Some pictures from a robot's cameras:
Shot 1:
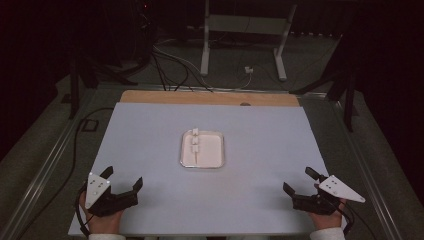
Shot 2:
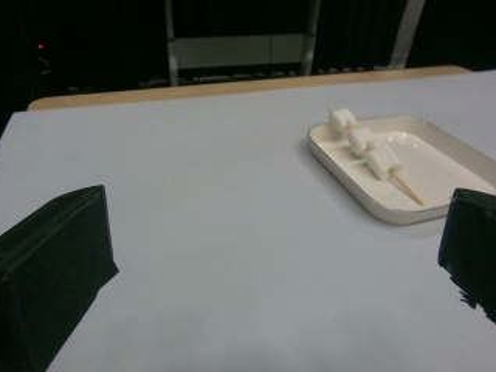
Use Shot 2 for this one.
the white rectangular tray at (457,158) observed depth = 342 millimetres
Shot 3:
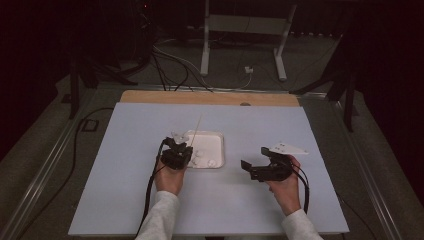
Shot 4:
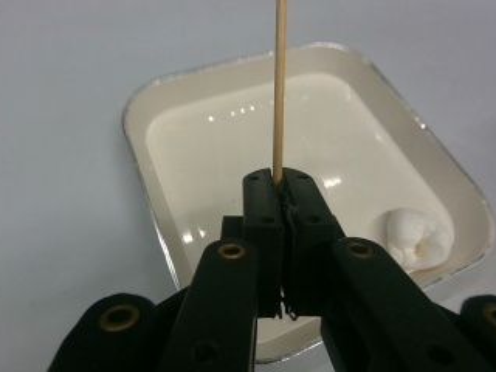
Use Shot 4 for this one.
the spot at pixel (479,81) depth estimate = 235 millimetres
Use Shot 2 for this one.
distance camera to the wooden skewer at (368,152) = 326 millimetres
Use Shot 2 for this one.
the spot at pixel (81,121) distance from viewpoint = 383 millimetres
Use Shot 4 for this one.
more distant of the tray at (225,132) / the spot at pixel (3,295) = the tray at (225,132)
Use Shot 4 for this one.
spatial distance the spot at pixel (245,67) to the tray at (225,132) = 42 millimetres
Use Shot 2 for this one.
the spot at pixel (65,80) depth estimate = 1667 millimetres
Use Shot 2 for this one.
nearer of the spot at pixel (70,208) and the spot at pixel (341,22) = the spot at pixel (70,208)
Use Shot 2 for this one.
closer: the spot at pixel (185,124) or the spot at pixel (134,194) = the spot at pixel (134,194)
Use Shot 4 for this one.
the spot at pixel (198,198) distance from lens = 170 millimetres
